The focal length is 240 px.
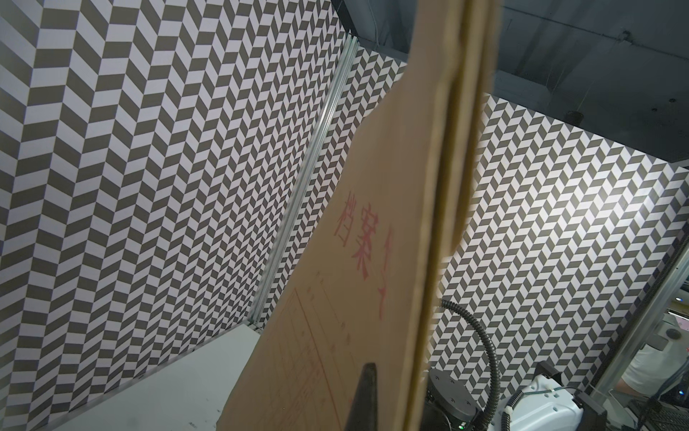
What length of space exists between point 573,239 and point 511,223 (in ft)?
0.481

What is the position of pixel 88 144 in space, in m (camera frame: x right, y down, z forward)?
(-0.366, -0.106, 0.322)

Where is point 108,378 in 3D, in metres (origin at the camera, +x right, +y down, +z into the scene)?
(-0.512, 0.281, 0.483)

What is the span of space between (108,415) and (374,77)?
979 mm

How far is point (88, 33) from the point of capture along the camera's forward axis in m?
0.283

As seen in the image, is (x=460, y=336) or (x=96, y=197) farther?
(x=460, y=336)

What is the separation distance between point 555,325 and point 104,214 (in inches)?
38.74

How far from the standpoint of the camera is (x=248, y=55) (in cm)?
46.3

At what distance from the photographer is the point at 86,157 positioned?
325mm

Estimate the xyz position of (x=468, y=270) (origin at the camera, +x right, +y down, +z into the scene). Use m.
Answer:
(0.299, 0.109, 0.678)

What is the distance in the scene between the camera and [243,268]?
0.726 meters

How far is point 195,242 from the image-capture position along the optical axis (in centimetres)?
53.7

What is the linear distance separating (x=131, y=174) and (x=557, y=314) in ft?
3.147

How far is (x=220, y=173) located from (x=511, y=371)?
880 millimetres

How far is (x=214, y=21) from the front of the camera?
0.387m

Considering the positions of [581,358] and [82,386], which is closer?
[82,386]

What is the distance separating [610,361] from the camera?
605 mm

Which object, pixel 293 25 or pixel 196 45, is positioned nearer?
pixel 196 45

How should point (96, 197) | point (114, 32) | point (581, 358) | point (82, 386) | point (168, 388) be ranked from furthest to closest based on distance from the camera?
point (581, 358) > point (168, 388) > point (82, 386) > point (96, 197) > point (114, 32)

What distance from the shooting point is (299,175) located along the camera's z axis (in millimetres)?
781

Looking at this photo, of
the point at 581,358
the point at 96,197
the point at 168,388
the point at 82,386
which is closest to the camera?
the point at 96,197

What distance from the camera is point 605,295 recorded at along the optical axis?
0.609m

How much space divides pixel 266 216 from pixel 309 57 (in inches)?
16.49
